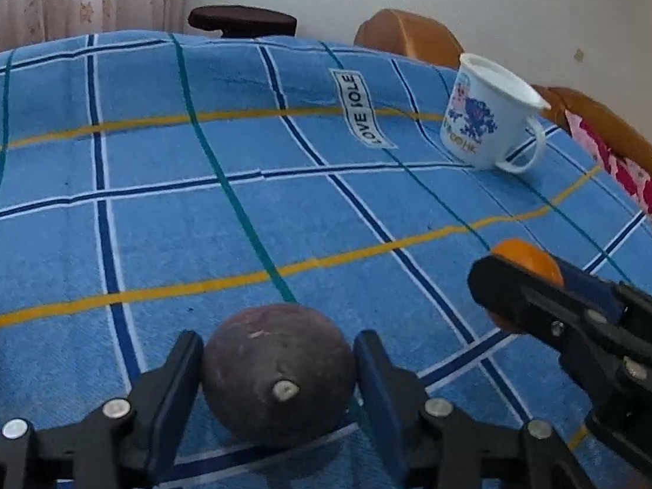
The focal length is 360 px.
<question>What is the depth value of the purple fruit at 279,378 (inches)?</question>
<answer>about 3.6 inches</answer>
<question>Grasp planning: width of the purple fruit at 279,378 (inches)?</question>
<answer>about 1.8 inches</answer>
